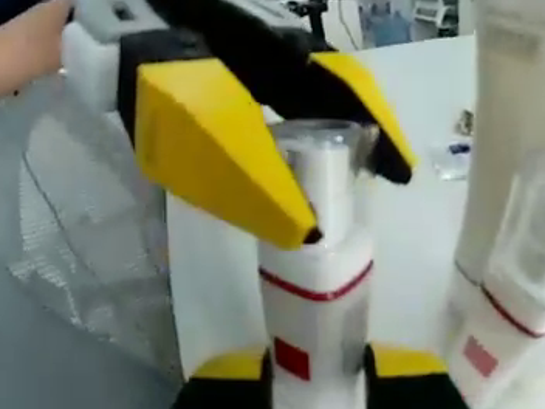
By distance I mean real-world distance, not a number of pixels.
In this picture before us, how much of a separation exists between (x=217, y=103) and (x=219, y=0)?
7.7 cm

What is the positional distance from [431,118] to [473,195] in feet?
0.826

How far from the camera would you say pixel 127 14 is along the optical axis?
0.082 metres

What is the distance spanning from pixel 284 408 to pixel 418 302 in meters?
0.093

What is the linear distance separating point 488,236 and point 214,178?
0.352 feet

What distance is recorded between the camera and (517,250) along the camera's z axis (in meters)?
0.061

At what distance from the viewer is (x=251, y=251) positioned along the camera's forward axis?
22.9cm

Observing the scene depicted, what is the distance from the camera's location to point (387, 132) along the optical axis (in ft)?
0.265

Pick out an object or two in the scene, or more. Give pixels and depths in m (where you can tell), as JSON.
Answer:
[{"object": "tall white tube", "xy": [534, 62], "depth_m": 0.064}, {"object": "grey mesh chair", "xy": [0, 295]}, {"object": "clear cap", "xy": [527, 279]}, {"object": "white bottle", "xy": [318, 310], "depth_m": 0.083}]

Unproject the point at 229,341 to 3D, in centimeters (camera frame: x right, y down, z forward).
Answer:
(-2.6, 7.8, 17.4)

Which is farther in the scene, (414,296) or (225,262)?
(225,262)

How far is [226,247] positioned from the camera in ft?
0.784

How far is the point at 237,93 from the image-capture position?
0.066 metres

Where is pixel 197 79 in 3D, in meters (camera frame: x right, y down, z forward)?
(-0.016, -0.026, 0.064)

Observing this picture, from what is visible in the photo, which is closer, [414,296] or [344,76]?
[344,76]

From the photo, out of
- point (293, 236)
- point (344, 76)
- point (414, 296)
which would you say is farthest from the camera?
point (414, 296)

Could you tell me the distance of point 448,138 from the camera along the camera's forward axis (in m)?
0.285

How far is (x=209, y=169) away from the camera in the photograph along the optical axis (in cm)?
6.4
